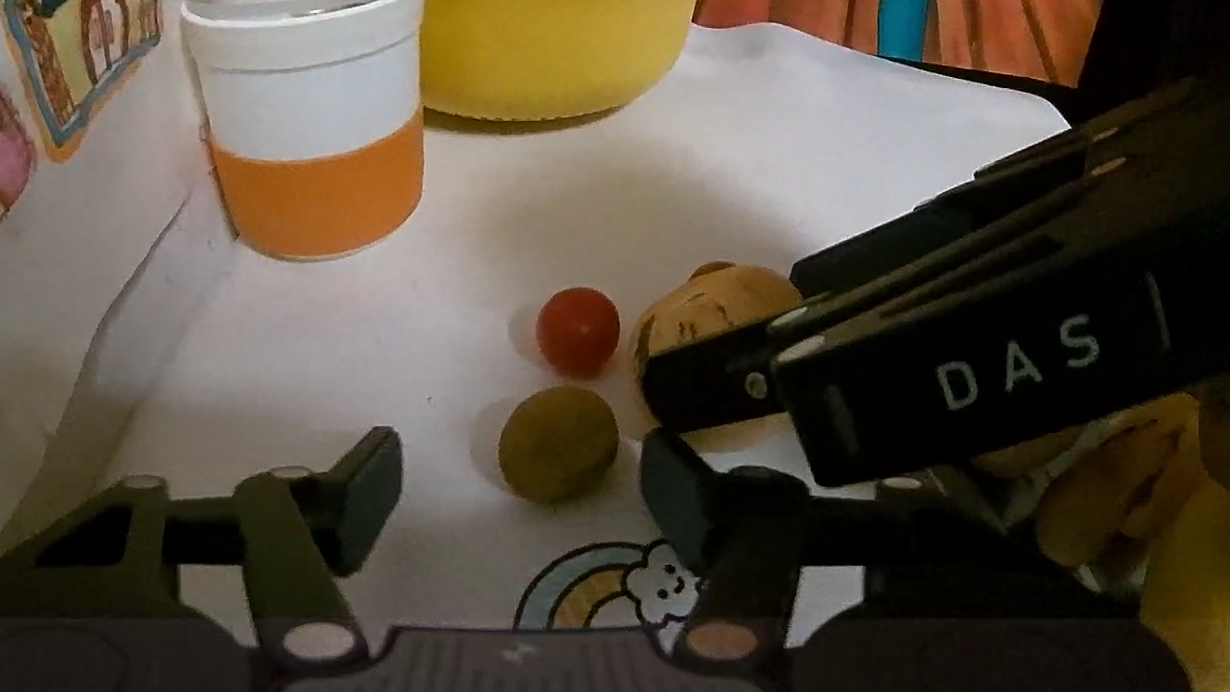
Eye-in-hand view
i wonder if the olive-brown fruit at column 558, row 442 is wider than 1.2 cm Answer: yes
